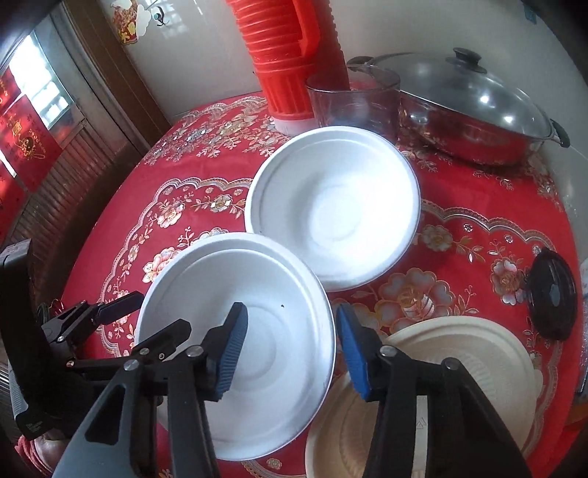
What's the camera's distance to point (315, 147)? -> ~18.0 cm
how far away is point (292, 357) from the camera in this shot -> ~14.7 cm
What's the z-distance of point (375, 119) from the camera? -> ~15.8 cm
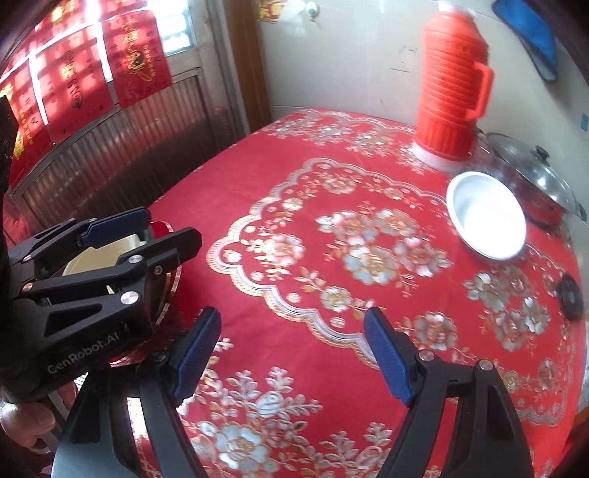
What's the camera's distance to point (133, 103)? -> ~38.0 cm
how far away is point (439, 182) from the camera in this shot -> ~32.5 cm
What's the z-distance of point (220, 110) from the camera? -> ~62.6 cm
